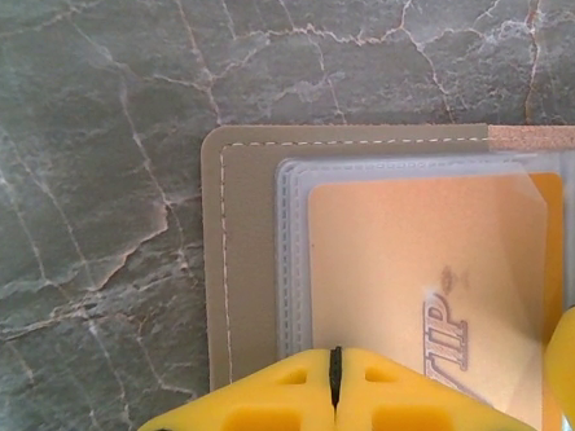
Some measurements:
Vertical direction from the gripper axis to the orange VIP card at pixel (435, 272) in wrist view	up
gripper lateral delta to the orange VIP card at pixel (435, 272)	right: 2.0 cm
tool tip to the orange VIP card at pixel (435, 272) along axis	1.7 cm
